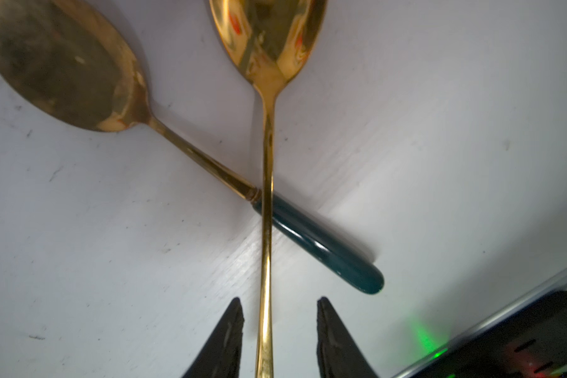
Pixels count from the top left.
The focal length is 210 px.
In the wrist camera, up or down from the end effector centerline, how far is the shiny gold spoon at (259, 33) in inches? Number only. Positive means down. -3.9
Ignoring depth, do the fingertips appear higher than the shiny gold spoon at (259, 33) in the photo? no
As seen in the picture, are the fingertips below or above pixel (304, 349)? above
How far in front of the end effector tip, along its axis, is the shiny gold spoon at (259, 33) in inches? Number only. 0.8
